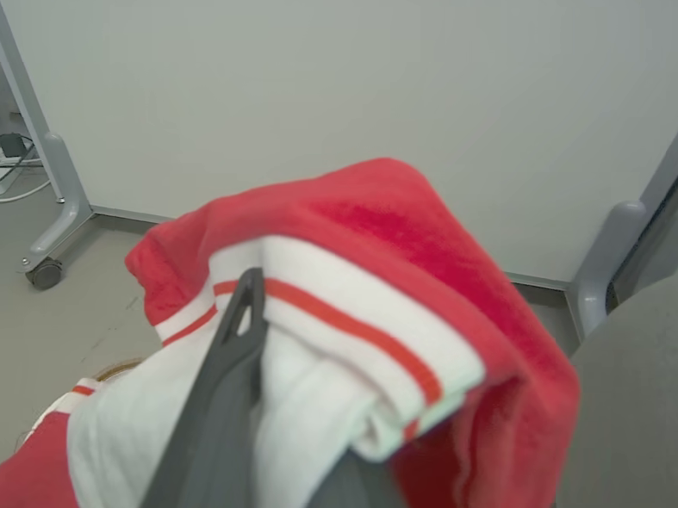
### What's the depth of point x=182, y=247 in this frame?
14.2cm, roughly.

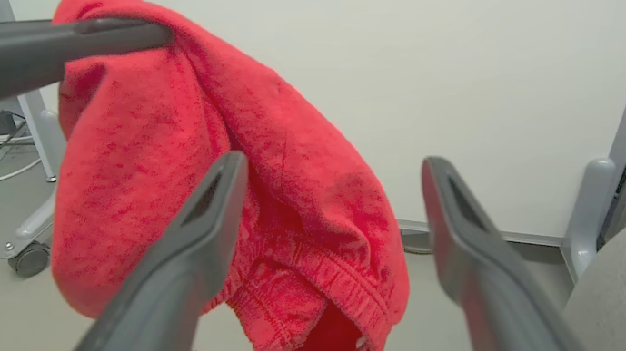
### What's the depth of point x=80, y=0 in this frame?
14.8cm, roughly.

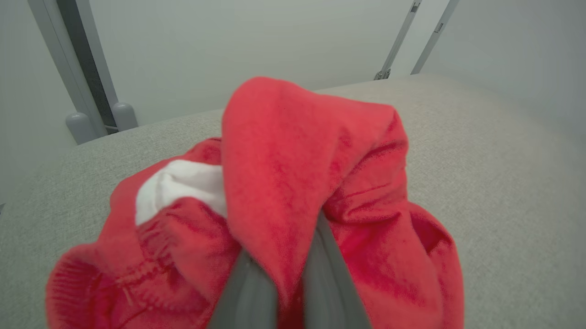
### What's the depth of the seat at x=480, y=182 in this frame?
27.1cm, roughly.

